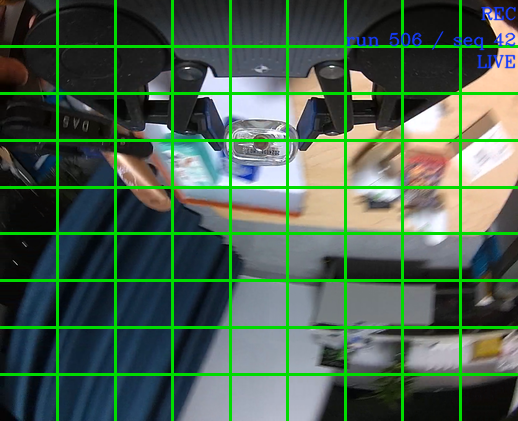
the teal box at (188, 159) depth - 37 cm
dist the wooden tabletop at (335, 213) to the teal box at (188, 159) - 27 cm
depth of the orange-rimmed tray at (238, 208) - 41 cm
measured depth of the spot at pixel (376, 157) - 26 cm
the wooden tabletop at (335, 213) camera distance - 42 cm
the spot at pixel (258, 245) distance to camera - 160 cm
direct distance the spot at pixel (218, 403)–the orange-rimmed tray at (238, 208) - 169 cm
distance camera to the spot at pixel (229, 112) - 31 cm
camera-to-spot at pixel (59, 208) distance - 153 cm
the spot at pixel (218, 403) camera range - 125 cm
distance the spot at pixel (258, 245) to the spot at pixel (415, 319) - 109 cm
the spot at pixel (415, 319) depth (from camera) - 87 cm
